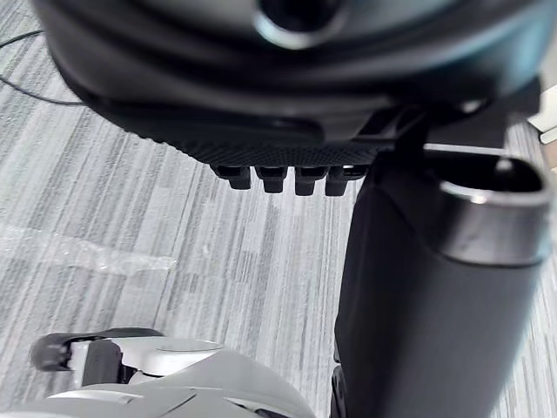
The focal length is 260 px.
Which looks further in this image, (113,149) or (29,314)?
(113,149)

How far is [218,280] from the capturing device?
61.0 centimetres

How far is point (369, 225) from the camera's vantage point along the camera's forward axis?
54 millimetres

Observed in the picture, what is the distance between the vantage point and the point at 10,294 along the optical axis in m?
0.457

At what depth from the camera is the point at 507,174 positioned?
0.046 metres

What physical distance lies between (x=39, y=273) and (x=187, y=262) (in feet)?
0.854

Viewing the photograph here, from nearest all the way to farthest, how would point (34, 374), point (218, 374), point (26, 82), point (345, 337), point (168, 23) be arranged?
point (168, 23) → point (345, 337) → point (218, 374) → point (34, 374) → point (26, 82)

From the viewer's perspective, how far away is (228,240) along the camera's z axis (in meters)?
0.644

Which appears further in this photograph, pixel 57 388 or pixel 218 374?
pixel 57 388

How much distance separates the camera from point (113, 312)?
0.514m

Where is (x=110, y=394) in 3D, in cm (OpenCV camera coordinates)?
(-10.4, 10.0, 15.0)

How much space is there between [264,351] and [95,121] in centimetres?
65.5

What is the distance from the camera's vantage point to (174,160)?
635mm

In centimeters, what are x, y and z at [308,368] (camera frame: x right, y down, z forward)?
(4.8, 37.0, 65.6)

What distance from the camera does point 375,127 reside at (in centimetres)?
5.3

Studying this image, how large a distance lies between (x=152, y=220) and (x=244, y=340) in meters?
0.345

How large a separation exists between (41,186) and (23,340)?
0.950ft

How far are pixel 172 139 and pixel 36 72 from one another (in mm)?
779

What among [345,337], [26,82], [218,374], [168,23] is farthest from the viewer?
[26,82]

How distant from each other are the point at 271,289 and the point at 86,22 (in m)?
0.656

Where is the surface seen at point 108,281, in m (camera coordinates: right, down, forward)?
(-0.365, 0.119, 0.523)

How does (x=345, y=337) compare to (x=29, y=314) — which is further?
(x=29, y=314)

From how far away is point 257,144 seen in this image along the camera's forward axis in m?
0.061
